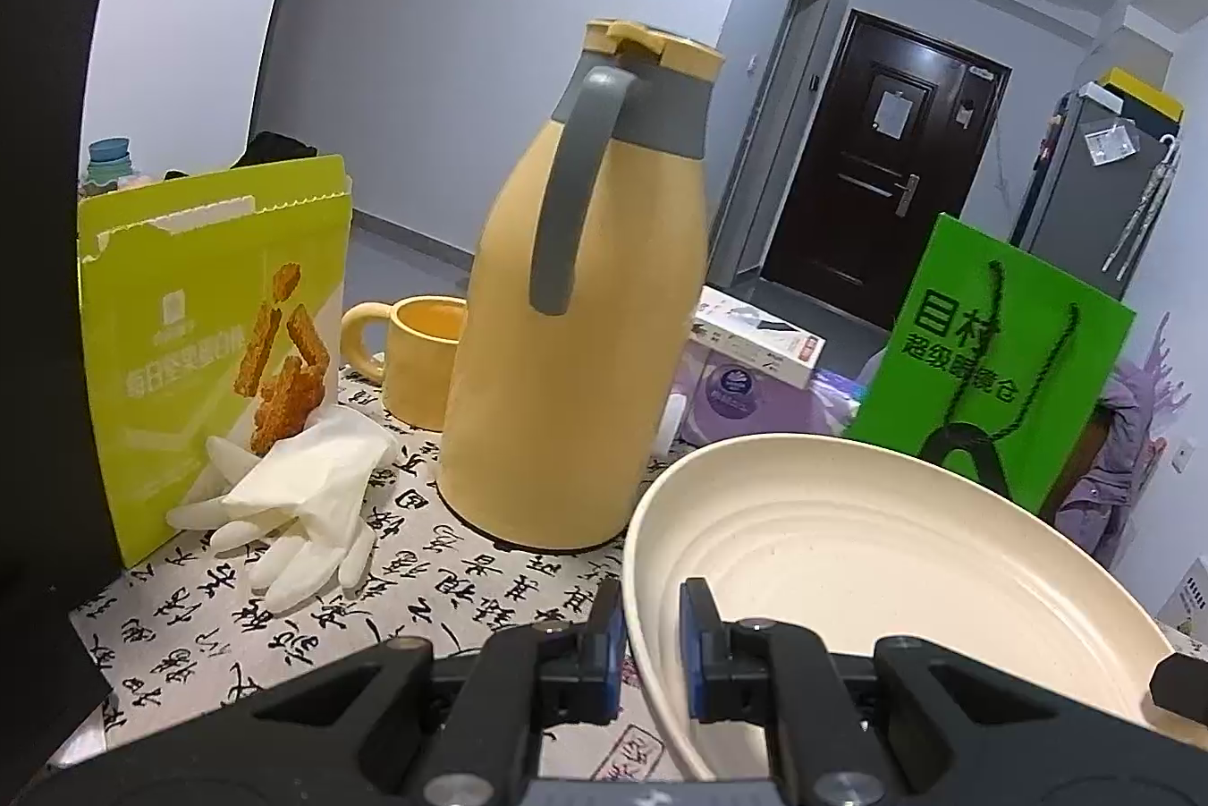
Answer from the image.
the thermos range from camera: 0.348 m
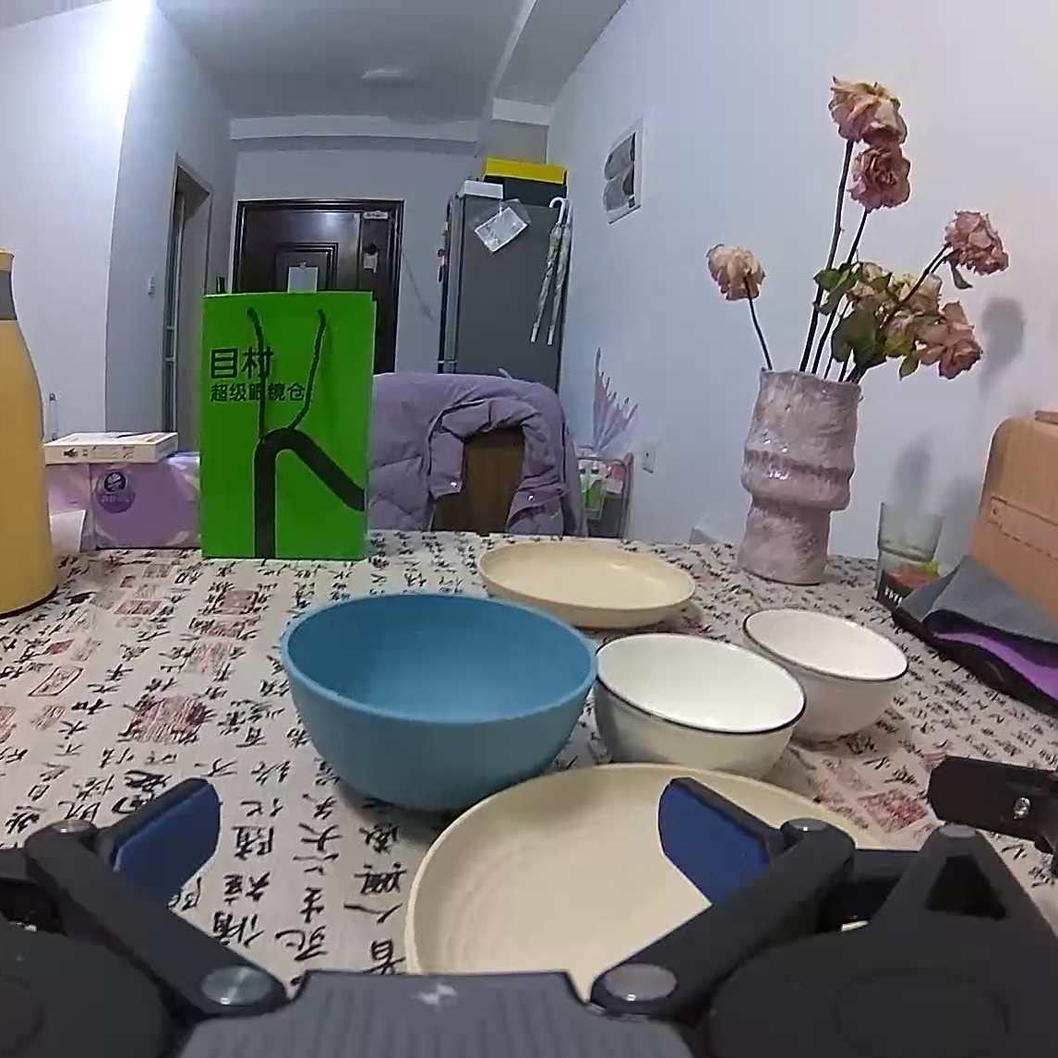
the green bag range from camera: 0.671 m
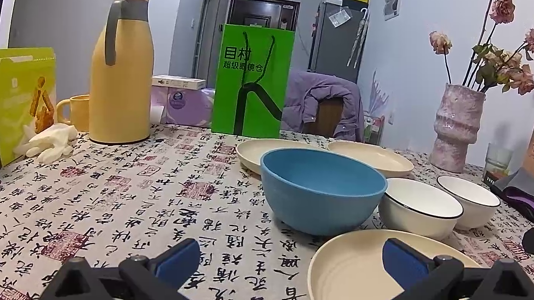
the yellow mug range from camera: 0.530 m
